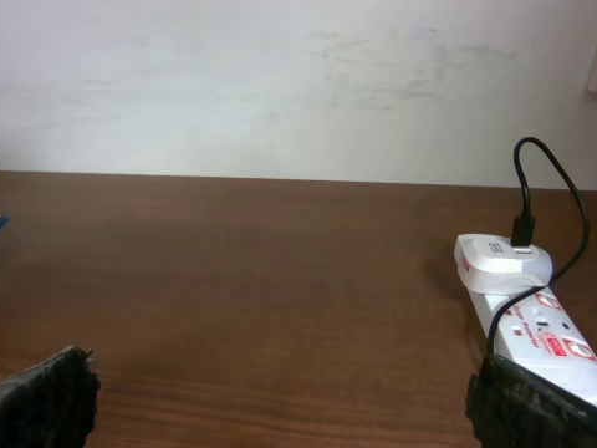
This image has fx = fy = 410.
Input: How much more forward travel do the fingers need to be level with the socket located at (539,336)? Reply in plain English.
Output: The along-axis distance from the fingertips to the socket located at (539,336) works out to 16.7 cm.
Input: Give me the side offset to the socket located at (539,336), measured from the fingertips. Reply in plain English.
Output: To line the gripper up with the socket located at (539,336), it needs to move 18.8 cm to the right.
